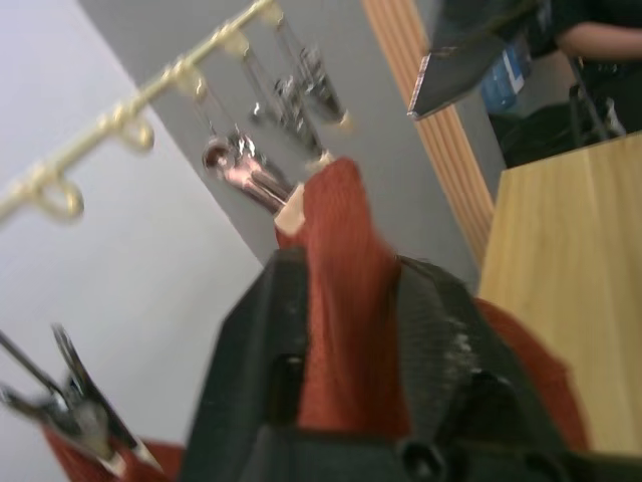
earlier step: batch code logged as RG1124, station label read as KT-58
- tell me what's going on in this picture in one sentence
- a dark gripper is around a reddish cloth hanging from a metal clip, with a rod of rings and more clips above and a light wooden tabletop off to the right.
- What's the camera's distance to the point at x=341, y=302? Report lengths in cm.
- 7.9 centimetres
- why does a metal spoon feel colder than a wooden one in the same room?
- metal conducts heat away from your hand faster than wood does, so it feels colder.
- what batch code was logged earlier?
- the batch code logged was RG1124.
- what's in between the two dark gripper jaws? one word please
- cloth
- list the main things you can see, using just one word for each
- cloth, gripper, clips, rod, rings, table, bottle
